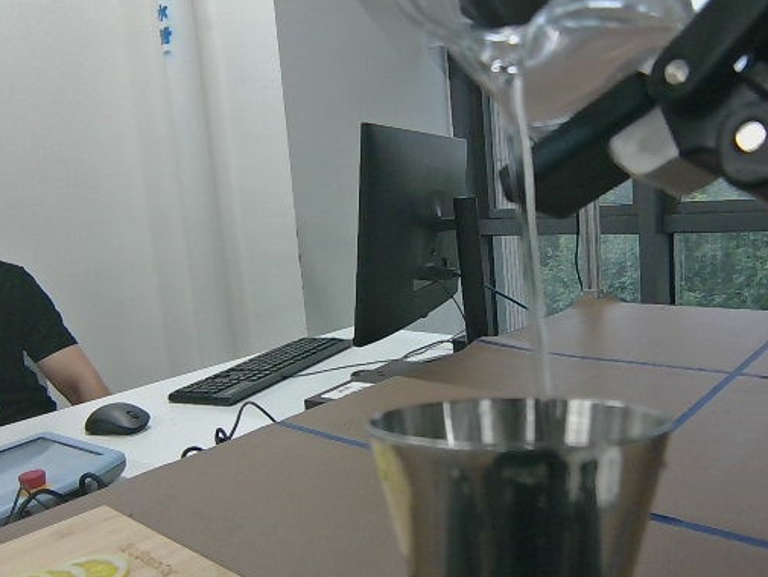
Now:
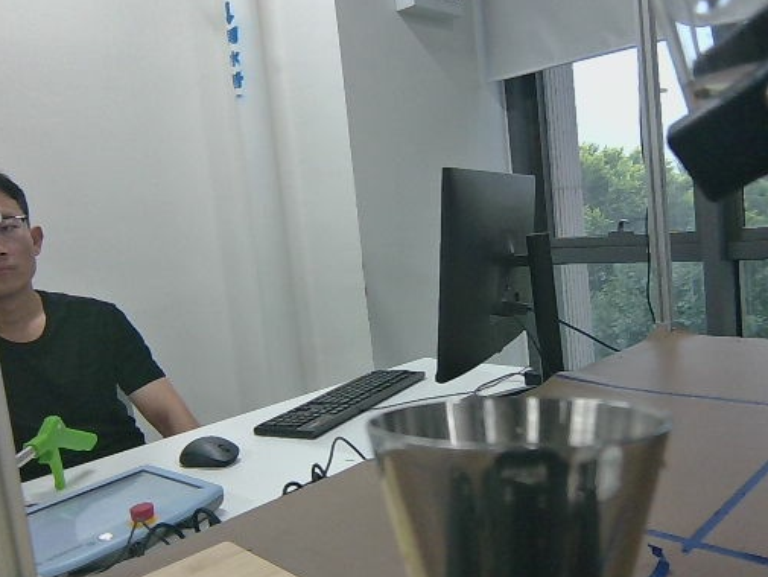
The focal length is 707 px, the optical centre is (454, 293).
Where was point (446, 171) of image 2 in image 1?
[365, 127]
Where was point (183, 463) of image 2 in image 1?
[88, 430]
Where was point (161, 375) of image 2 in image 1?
[73, 341]
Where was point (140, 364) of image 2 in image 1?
[49, 330]
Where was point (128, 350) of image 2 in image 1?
[36, 315]
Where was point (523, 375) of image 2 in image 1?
[452, 342]
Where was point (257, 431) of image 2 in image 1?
[172, 398]
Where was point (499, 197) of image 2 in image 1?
[426, 158]
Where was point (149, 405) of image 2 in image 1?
[59, 373]
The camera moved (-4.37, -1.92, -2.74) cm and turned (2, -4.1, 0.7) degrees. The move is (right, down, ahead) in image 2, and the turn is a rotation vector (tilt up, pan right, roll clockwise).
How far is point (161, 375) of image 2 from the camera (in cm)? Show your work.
Same point in image 1: (73, 341)
Lens distortion: small
Without the rotation = (73, 341) rotated by (-2, 4.1, -0.7) degrees = (136, 368)
Parallax in x = 136 − 161 = -25 px
Pixels from centre = 136 − 454 = -318 px
Depth = (focal length × move right − pixels from centre × move ahead) ÷ parallax = (707 × (-4.37) − (-318) × (-2.74)) ÷ (-25) = (-3089.59 − 871.32) ÷ (-25) = -3960.91 ÷ (-25) = 158.4 cm
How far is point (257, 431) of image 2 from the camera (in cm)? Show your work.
Same point in image 1: (172, 398)
Lens distortion: small
Without the rotation = (172, 398) rotated by (-2, 4.1, -0.7) degrees = (229, 423)
Parallax in x = 229 − 257 = -28 px
Pixels from centre = 229 − 454 = -225 px
Depth = (focal length × move right − pixels from centre × move ahead) ÷ parallax = (707 × (-4.37) − (-225) × (-2.74)) ÷ (-28) = (-3089.59 − 616.5) ÷ (-28) = -3706.09 ÷ (-28) = 132.4 cm
